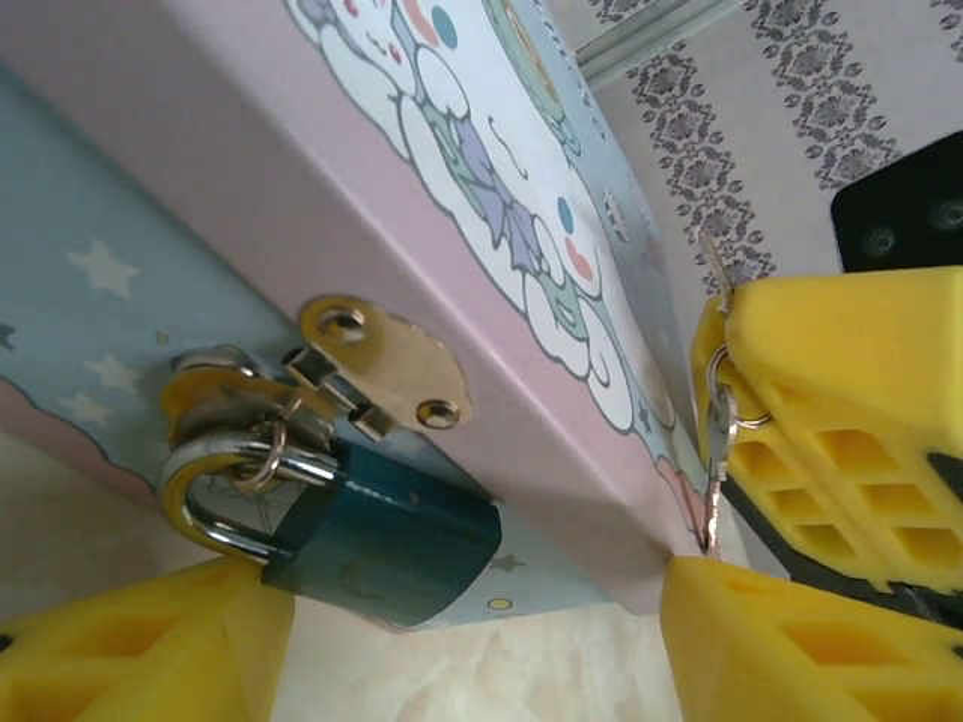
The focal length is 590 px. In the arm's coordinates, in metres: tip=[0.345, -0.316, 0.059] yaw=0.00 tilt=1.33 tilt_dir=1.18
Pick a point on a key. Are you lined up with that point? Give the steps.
Key: pixel (721, 436)
Going straight down, the gripper lands at: (476, 581)
Error right in the image ~ 0.023 m
Error up in the image ~ 0.026 m
Image right, in the arm's axes = (cos(yaw), sin(yaw)) = (cos(0.00), sin(0.00)) = (1.000, 0.000)
Image up, in the arm's axes = (-sin(yaw), cos(yaw)) = (0.000, 1.000)
Move = error right * image right + error up * image up = 0.023 * (1.000, 0.000) + 0.026 * (0.000, 1.000) = (0.023, 0.026) m
New position = tip + move = (0.345, -0.316) + (0.023, 0.026) = (0.368, -0.290) m
Distance to move = sqrt(0.023**2 + 0.026**2) = 0.035 m
Lined up (within 0.02 m)? 0.035 >= 0.02, so no
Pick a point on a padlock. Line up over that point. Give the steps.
Padlock: pixel (384, 527)
Going straight down, the gripper lands at: (476, 581)
Error right in the image ~ -0.027 m
Error up in the image ~ -0.001 m
Image right, in the arm's axes = (cos(yaw), sin(yaw)) = (cos(0.00), sin(0.00)) = (1.000, 0.000)
Image up, in the arm's axes = (-sin(yaw), cos(yaw)) = (0.000, 1.000)
Move = error right * image right + error up * image up = -0.027 * (1.000, 0.000) + (-0.001) * (0.000, 1.000) = (-0.027, -0.001) m
New position = tip + move = (0.345, -0.316) + (-0.027, -0.001) = (0.318, -0.317) m
Distance to move = sqrt((-0.027)**2 + (-0.001)**2) = 0.027 m
Lined up before moving (within 0.02 m)? 0.027 >= 0.02, so no
